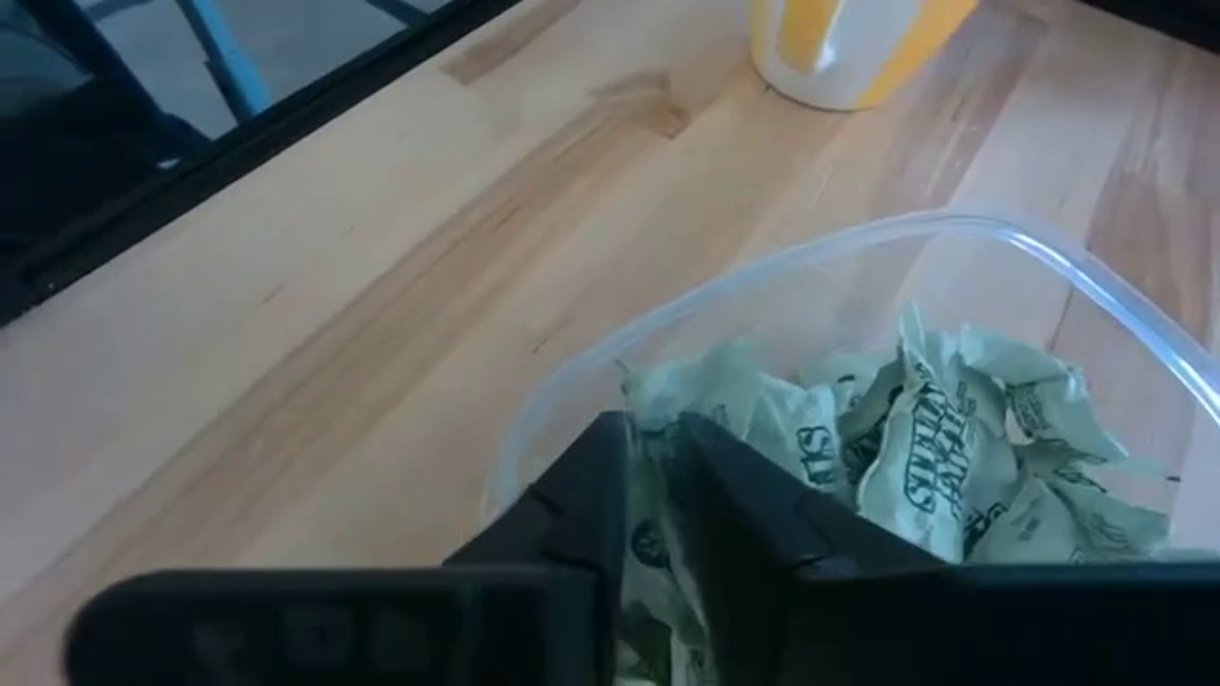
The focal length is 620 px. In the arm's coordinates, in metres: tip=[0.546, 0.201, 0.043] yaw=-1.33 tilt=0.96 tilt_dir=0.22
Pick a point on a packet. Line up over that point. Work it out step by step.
Packet: at (650, 524)
Spot straight below the gripper: (643, 529)
Offset right in the picture ≈ -0.003 m
Offset up in the picture ≈ -0.014 m
Picture right, in the arm's axes = (cos(yaw), sin(yaw)) = (cos(-1.33), sin(-1.33)) = (0.238, -0.971)
Picture up, in the arm's axes = (-sin(yaw), cos(yaw)) = (0.971, 0.238)
Move = offset right × picture right + offset up × picture up = -0.003 × (0.238, -0.971) + (-0.014) × (0.971, 0.238) = (-0.014, 0.000) m
Goal = tip + move = (0.546, 0.201) + (-0.014, 0.000) = (0.532, 0.201) m
Distance to move = √((-0.014)² + 0.000²) = 0.014 m
Lined up before moving (within 0.02 m)? 0.014 < 0.02, so yes
